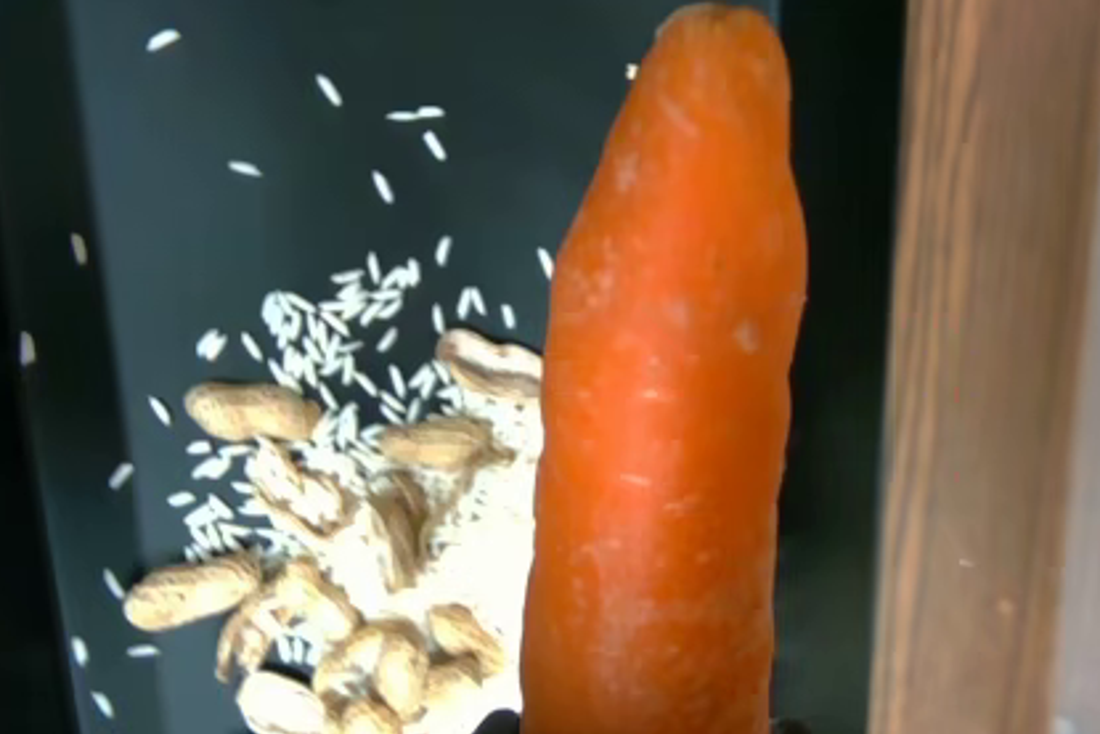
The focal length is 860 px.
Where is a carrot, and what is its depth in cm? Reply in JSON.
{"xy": [679, 282], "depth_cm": 7.3}
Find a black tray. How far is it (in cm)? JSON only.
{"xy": [1, 133], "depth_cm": 16.5}
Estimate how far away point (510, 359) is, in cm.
19.8
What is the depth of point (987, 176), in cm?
22.9
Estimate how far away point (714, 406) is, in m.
0.074
